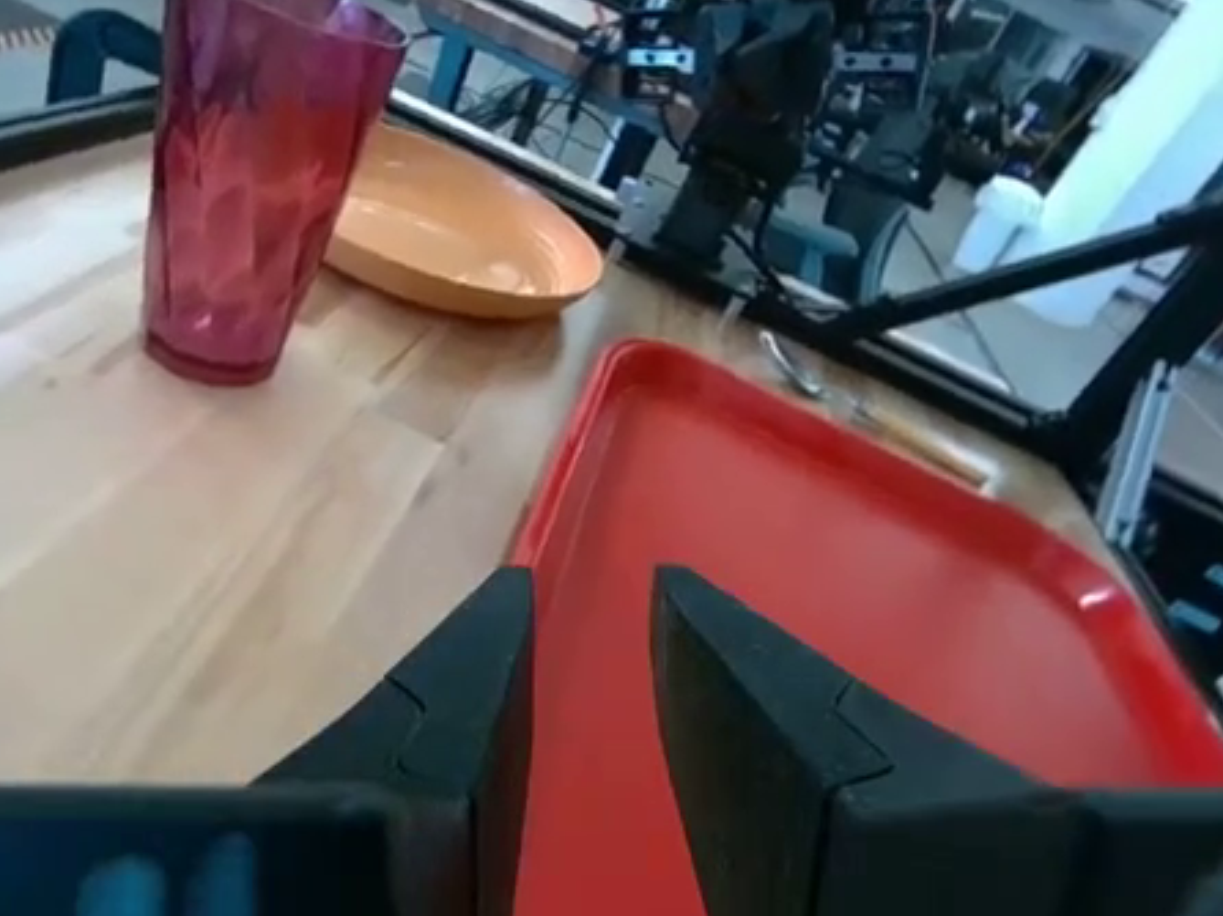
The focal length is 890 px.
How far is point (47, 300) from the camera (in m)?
0.390
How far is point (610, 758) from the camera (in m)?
0.304
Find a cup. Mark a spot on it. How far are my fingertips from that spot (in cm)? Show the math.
Where the fingertips would meet: at (604, 609), depth ≈ 11.0 cm
Cup: at (281, 50), depth ≈ 30.7 cm
Ahead = object depth - fingertip depth = 30.7 - 11.0 = 19.7 cm
Right of the fingertips ≈ -9.4 cm
Down from the fingertips ≈ -15.9 cm
Straight-line distance = sqrt(ahead^2 + right^2 + down^2) = sqrt(19.7^2 + (-9.4)^2 + (-15.9)^2) = 27.0 cm
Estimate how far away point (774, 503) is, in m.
0.501
